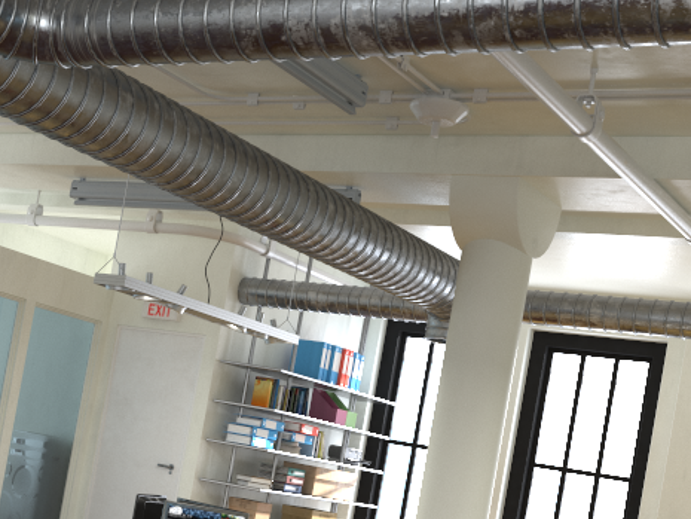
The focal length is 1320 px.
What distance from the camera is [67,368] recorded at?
15.0m

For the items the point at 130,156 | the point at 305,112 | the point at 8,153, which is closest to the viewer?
the point at 130,156

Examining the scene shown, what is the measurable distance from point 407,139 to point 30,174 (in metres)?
4.10

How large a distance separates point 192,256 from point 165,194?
3080 mm

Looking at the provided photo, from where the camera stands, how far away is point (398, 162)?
10.8 meters

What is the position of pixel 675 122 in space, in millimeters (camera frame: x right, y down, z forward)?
(2088, -875, 9652)

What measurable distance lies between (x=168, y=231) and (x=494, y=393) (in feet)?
17.0

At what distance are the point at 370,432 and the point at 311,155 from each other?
7.69 metres

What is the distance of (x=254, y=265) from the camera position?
1547 cm

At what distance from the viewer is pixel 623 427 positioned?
23252 millimetres

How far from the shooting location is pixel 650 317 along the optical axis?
12604mm

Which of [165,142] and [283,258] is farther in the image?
[283,258]

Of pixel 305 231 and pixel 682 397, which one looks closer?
pixel 305 231

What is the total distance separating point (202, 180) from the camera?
329 inches

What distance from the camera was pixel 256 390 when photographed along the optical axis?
49.5ft

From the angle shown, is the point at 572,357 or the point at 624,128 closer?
the point at 624,128

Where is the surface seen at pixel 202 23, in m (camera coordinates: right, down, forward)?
(-0.58, -0.97, 5.54)

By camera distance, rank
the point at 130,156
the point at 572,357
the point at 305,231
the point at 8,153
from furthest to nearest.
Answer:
the point at 572,357, the point at 8,153, the point at 305,231, the point at 130,156

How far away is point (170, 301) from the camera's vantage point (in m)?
10.7

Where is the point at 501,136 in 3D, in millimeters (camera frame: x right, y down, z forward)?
(1096, -896, 10491)

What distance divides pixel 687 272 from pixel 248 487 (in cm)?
500

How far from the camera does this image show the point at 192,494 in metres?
14.6

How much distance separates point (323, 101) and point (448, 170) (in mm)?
1199
